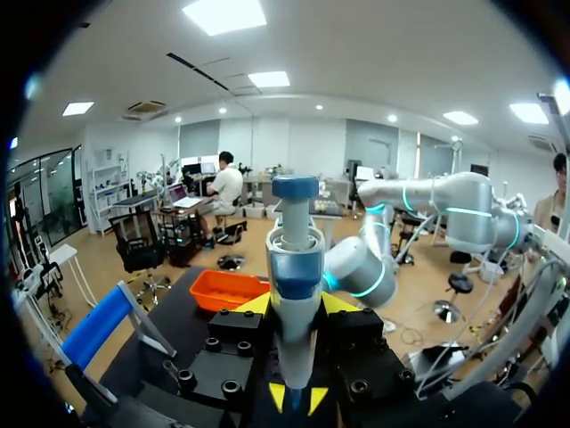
<question>Say the depth of pixel column 326, row 66.</question>
<answer>6.3 ft</answer>
<question>I need to know which is nearer the camera, the orange bin seen at column 227, row 290 or pixel column 187, row 230.</question>
<answer>the orange bin seen at column 227, row 290</answer>
<question>Between pixel column 326, row 66 and the orange bin seen at column 227, row 290, how far is it?</question>
<answer>9.3 ft</answer>
<question>Going by depth from the camera, is pixel column 235, row 245 the nearer one relative to pixel column 290, row 140?</question>
<answer>yes</answer>
<question>Let me know whether pixel column 154, row 299 is farther from the camera than 2.8 ft.</question>
<answer>yes</answer>
<question>Estimate the distance from the camera to pixel column 258, row 108.</question>
<answer>13.1 ft</answer>
<question>What's the range from the camera to pixel column 318, row 99?</question>
<answer>10.5 ft</answer>
